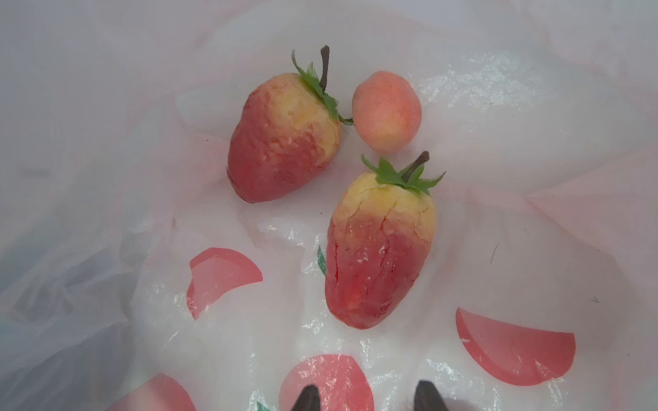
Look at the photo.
(1) Tell me the distance from the camera to the point at (369, 294).
[A] 14.4 cm
[B] 30.3 cm
Solution: [A] 14.4 cm
(2) What distance is there between the point at (332, 300) and the point at (369, 294)?
Solution: 2.0 cm
(3) Determine whether the point at (454, 367) is positioned at a distance of less than 25 cm from the camera.
[A] Yes
[B] No
Solution: [A] Yes
(4) So how far away from us is the point at (29, 92) in this picture?
[A] 52.4 cm
[B] 13.3 cm
[C] 26.4 cm
[D] 6.7 cm
Solution: [C] 26.4 cm
(5) Give me the range from the camera to the point at (231, 364).
[A] 10.7 cm
[B] 6.5 cm
[C] 17.5 cm
Solution: [C] 17.5 cm
(6) What is the direct line distance between the point at (454, 367) and the point at (467, 240)?
[A] 6.3 cm
[B] 8.8 cm
[C] 12.4 cm
[D] 4.4 cm
Solution: [A] 6.3 cm
(7) Estimate the distance from the camera to the point at (332, 300).
[A] 7.6 cm
[B] 1.9 cm
[C] 15.3 cm
[D] 3.7 cm
Solution: [C] 15.3 cm
